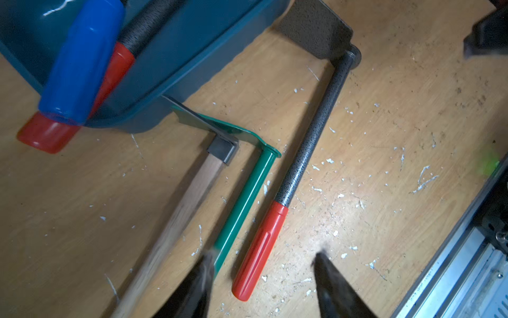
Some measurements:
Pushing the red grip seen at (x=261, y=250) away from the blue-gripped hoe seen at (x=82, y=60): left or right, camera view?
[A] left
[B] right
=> B
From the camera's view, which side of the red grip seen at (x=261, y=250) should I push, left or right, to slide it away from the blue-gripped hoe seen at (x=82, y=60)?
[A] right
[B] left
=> B
